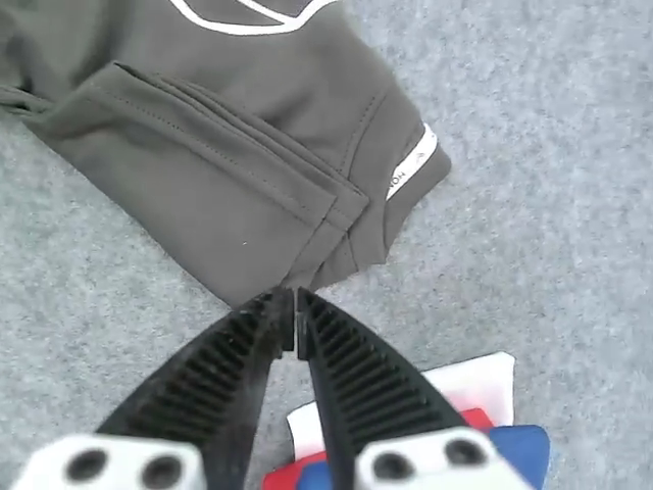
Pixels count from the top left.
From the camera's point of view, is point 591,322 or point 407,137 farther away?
Point 591,322
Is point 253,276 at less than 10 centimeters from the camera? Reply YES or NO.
NO
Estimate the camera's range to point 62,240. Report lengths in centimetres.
22.0 centimeters
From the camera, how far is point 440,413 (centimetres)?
8.7 centimeters
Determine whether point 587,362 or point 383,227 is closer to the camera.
Point 383,227
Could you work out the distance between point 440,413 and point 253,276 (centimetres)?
16.8 centimeters
